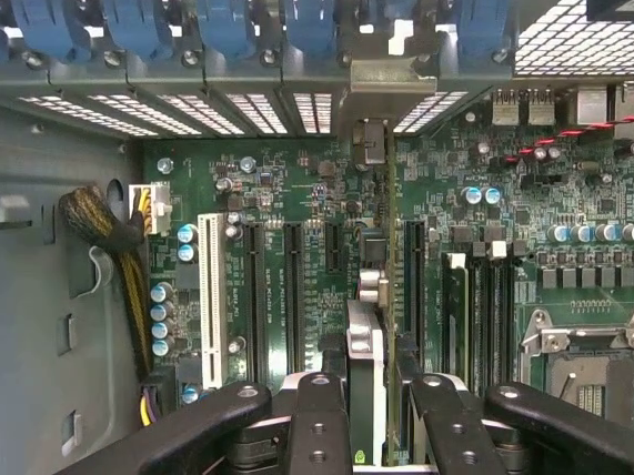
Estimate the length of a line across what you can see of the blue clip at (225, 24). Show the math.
Actual size ≈ 1.2 cm
Edge pixels: (200, 29), (250, 20)
Size in pixels = √((250 − 200)² + (29 − 20)²) = 51 px
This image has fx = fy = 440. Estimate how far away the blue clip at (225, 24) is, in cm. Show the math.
Distance from the camera = focal length × actual size ÷ size in pixels = 440 × 1.2 ÷ 51 = 10.4 cm
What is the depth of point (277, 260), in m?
0.224
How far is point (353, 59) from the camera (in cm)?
11.5
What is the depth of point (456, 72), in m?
0.116
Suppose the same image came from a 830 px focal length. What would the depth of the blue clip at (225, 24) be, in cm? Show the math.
Distance from the camera = focal length × actual size ÷ size in pixels = 830 × 1.2 ÷ 51 = 19.5 cm
